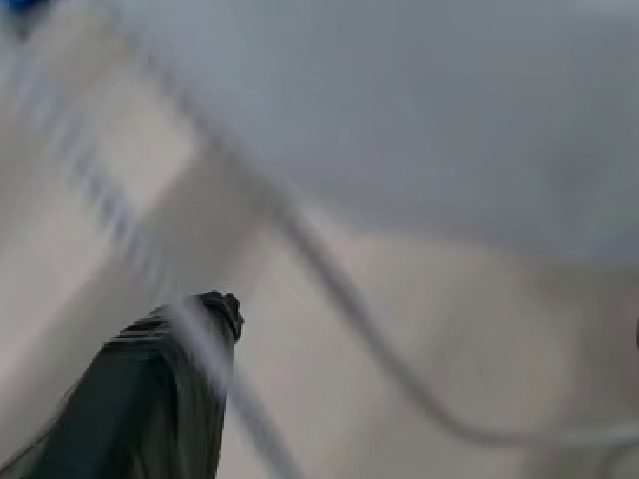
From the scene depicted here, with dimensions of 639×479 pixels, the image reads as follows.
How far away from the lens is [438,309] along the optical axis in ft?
0.55

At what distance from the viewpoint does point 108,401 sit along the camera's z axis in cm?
6.8

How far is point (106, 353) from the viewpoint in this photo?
0.251 feet

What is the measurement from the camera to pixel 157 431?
6.9 centimetres
